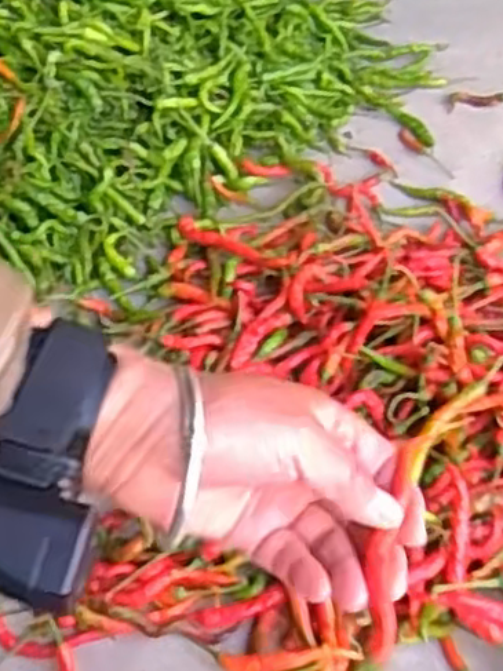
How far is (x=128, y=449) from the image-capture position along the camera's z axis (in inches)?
12.95

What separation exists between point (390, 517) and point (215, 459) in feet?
0.238

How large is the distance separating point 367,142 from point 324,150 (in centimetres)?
5.7

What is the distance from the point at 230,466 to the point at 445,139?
68.6cm

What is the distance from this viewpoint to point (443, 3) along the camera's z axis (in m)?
1.156

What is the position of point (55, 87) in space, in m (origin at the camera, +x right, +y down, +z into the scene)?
(-0.176, -0.223, 0.805)

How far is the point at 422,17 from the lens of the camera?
3.685ft

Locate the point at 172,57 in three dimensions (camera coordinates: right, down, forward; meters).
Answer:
(-0.079, -0.281, 0.897)

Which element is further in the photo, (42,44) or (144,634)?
(42,44)

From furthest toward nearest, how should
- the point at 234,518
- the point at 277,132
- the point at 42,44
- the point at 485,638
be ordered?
1. the point at 277,132
2. the point at 42,44
3. the point at 485,638
4. the point at 234,518

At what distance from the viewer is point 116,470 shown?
0.334 metres

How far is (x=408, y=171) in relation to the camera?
2.960 ft

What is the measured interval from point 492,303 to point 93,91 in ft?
1.356

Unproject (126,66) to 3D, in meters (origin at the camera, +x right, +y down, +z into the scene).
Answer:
(-0.120, -0.257, 0.854)

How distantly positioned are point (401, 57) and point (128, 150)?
0.370 metres

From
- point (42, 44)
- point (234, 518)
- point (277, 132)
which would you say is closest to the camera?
point (234, 518)

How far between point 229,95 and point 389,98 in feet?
0.646

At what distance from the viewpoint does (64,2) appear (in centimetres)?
85.4

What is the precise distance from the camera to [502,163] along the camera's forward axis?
91.0cm

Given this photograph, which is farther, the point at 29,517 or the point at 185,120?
the point at 185,120

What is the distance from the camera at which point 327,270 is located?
0.761 m

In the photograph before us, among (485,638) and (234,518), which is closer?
(234,518)

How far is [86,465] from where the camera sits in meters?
0.333
